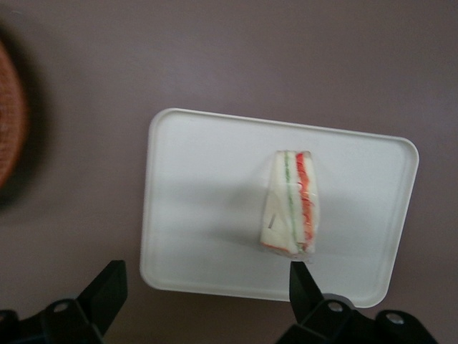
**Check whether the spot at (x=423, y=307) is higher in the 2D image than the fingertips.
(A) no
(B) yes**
(A)

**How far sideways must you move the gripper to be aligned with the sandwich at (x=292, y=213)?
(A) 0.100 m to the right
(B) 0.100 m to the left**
(A)

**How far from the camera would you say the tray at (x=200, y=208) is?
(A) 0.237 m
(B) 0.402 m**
(B)

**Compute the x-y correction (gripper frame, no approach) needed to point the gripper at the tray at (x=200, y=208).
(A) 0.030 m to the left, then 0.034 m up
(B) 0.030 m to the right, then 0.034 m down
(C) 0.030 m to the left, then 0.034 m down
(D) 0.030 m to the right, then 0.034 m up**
(C)

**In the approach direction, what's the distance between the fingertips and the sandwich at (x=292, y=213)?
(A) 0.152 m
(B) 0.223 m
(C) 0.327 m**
(B)

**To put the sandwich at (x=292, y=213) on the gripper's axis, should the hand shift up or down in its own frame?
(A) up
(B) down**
(B)

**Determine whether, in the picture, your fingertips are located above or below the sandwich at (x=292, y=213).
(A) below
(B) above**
(A)

